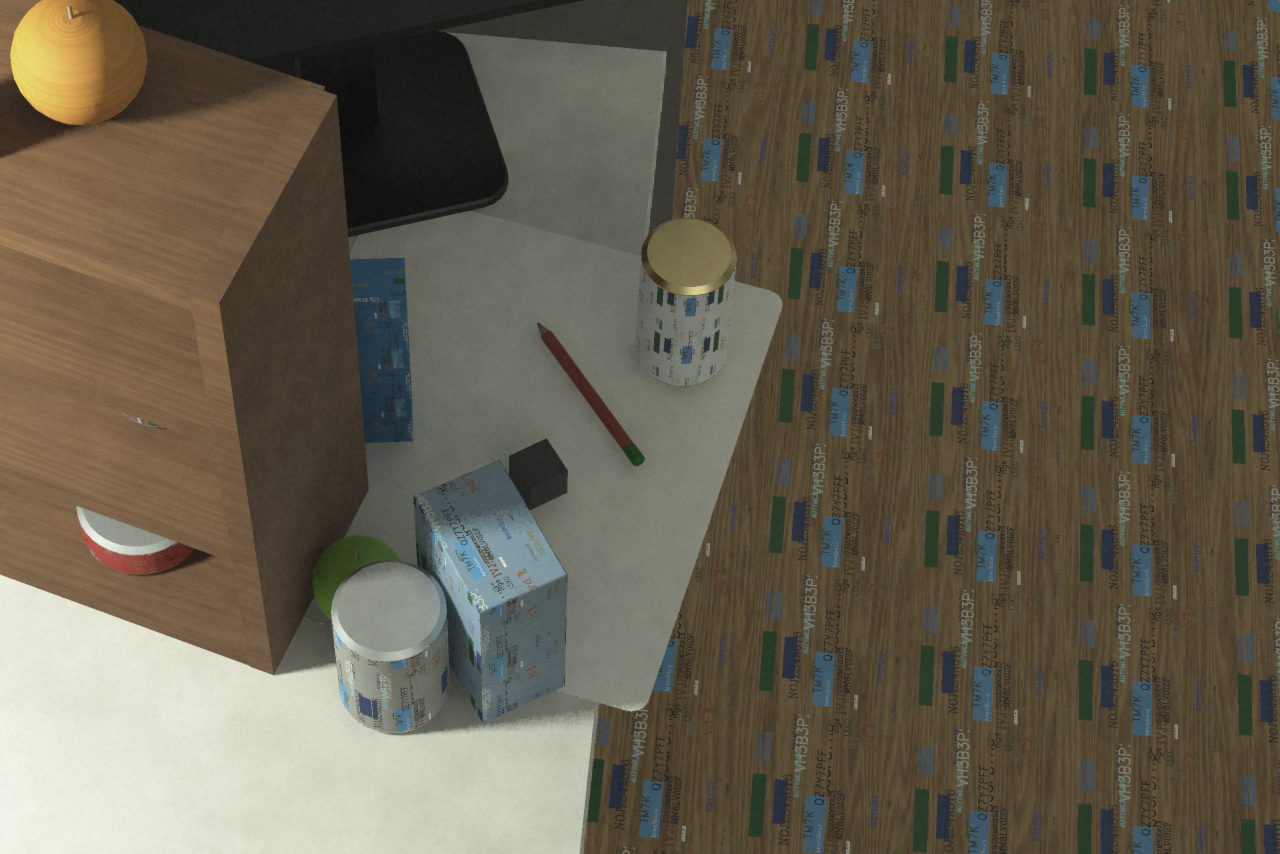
Query: between the surface at <428, 189> and the can located at <391, 645> which is further from camera
Result: surface at <428, 189>
Query: What distance is the block located at <538, 474> from the camera at? Measure in cm. Leave out the unit.
Result: 209
Query: depth from camera for the surface at <457, 55>
Measure in cm. Leave out the unit.
Result: 231
Query: What is the distance between the box located at <494, 589> and the can located at <391, 645>, measured point to point? Measure in cm. Leave out the unit.
Result: 8
Query: How big is the depth gap between the surface at <347, 174> and the box located at <494, 589>? Measure in cm. Leave out the unit.
Result: 35
Query: From where this photo was taken, how far away is the pencil located at <591, 396>? Measure in cm. Leave out the unit.
Result: 215
